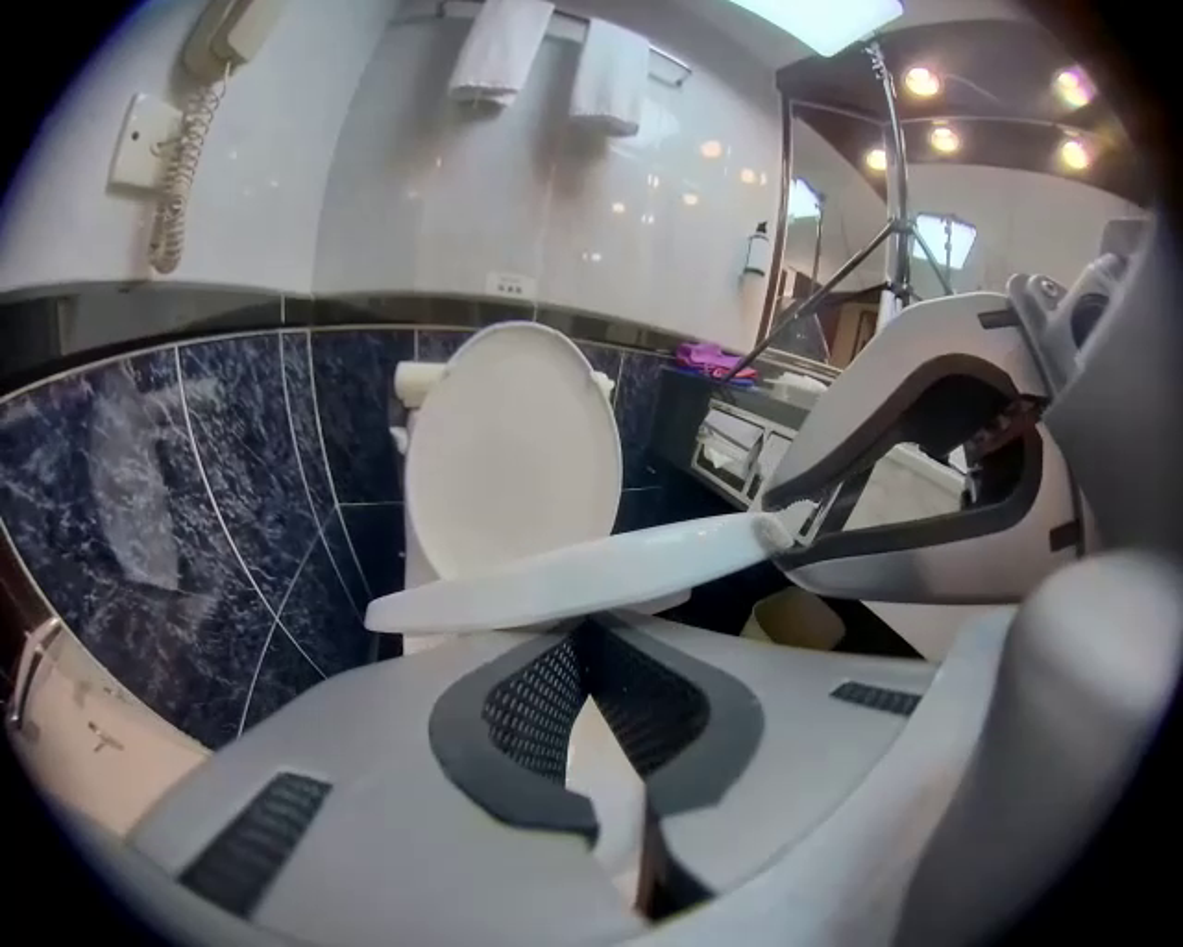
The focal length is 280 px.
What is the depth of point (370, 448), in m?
0.530
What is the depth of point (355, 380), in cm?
46.0
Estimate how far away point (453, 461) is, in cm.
39.5
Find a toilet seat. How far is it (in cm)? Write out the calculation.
Position in the image: (575, 578)
Edges: (574, 546), (587, 615)
Span in the image = √((587 − 574)² + (615 − 546)²) = 70 px
Physical span ≈ 2.1 cm
Distance from the camera = focal length × physical span ÷ span in the image = 280 × 2.1 ÷ 70 = 8.4 cm
